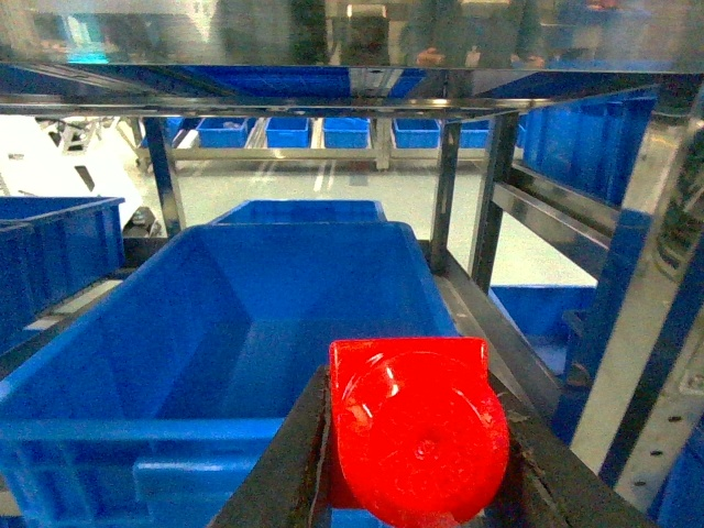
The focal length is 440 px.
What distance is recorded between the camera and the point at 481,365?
7.7 centimetres

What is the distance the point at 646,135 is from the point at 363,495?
0.325m

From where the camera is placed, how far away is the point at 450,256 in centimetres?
105.5

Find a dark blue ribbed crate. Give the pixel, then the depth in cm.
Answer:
[254, 319], 72.3 cm

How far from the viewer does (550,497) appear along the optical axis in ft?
0.209

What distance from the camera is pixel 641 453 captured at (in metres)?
0.414

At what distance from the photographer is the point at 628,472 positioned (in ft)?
1.416

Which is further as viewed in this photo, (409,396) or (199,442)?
(199,442)

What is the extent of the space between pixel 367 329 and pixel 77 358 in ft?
1.350

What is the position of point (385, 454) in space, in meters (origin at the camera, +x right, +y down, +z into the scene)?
(0.004, 0.027, 0.067)

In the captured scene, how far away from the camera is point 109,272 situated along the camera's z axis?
111.5 cm

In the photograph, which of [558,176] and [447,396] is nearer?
[447,396]

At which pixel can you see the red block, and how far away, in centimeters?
(413, 430), 6.8 centimeters

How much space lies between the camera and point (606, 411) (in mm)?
397

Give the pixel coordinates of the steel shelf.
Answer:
(473, 187)

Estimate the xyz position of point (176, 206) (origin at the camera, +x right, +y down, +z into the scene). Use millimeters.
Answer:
(-450, -172, 1104)

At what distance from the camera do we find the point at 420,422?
0.068 meters

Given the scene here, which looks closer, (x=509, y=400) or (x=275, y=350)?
(x=509, y=400)

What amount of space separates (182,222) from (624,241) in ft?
3.468

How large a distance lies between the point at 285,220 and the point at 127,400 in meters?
0.761
